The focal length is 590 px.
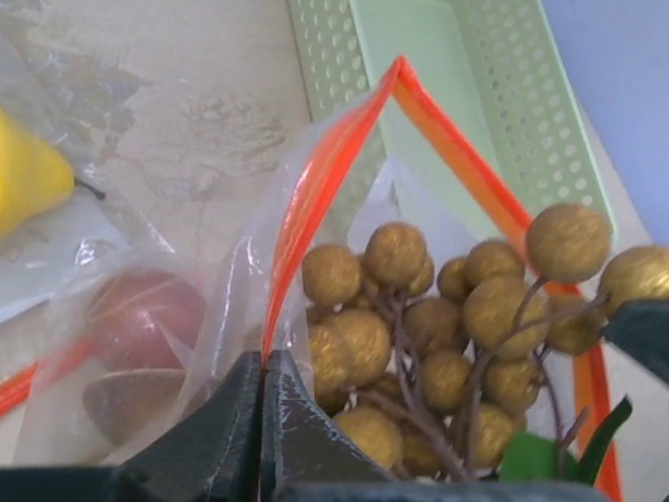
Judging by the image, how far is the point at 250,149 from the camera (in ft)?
1.312

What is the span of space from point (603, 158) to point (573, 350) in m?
0.534

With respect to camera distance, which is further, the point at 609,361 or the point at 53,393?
the point at 609,361

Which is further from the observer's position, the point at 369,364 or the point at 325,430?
the point at 369,364

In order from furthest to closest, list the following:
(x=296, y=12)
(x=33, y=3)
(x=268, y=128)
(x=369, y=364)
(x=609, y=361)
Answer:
(x=609, y=361)
(x=296, y=12)
(x=268, y=128)
(x=33, y=3)
(x=369, y=364)

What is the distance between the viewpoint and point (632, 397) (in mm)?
529

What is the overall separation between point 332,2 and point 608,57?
402 millimetres

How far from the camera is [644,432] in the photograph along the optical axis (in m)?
0.522

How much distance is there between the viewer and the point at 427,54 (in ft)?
1.753

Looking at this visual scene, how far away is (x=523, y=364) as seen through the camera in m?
0.179

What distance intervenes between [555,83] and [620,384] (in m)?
0.267

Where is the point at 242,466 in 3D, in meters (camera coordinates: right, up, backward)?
(-0.013, -0.030, -0.079)

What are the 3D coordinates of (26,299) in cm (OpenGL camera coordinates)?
(-16.0, -2.5, -29.1)

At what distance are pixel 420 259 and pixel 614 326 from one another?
0.200 ft

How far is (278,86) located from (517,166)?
0.728 ft

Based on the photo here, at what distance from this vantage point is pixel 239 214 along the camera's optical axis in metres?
0.379

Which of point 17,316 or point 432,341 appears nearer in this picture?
point 432,341

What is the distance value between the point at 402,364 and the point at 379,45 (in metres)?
0.383

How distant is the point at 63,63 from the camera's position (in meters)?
0.347

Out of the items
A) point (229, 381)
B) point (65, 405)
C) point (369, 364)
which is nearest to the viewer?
point (229, 381)

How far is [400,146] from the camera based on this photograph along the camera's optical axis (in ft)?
1.566

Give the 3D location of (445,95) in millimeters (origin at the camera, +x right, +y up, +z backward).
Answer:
(98, 138, -529)

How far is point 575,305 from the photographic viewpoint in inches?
6.91
